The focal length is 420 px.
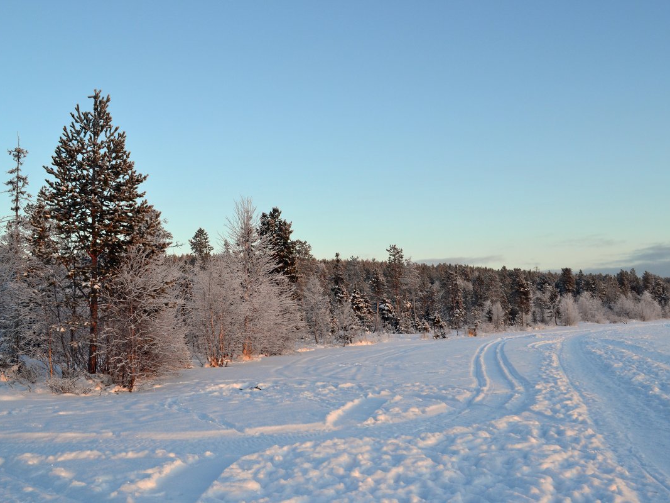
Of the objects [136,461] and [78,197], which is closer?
[136,461]

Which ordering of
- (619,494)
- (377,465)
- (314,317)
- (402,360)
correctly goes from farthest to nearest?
(314,317) > (402,360) > (377,465) > (619,494)

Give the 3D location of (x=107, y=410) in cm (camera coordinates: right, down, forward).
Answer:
(-658, 462, 1222)

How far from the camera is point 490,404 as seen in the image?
1132 cm

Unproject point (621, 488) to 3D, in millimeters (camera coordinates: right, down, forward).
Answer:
(3888, 3212, 5665)

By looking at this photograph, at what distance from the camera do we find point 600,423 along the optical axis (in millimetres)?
8982

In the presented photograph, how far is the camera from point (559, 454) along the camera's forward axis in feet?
23.3

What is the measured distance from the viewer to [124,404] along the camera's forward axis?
43.5 ft

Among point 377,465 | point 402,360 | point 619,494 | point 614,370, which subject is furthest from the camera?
point 402,360

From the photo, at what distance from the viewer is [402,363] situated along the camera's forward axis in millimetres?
21749

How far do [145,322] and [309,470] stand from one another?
13.2 meters

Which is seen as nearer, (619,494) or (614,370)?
(619,494)

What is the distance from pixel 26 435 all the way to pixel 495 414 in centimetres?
1082

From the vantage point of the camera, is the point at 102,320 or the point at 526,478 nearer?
the point at 526,478

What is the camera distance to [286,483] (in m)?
6.18

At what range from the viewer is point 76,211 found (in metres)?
18.6

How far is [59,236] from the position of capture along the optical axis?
1862 cm

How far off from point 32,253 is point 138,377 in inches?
284

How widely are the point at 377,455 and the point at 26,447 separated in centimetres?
699

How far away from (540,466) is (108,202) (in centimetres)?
1929

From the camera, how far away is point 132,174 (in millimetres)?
19566

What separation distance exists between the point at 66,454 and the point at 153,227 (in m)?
13.4

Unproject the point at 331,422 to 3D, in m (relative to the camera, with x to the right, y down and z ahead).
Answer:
(-0.09, 4.04, 9.94)
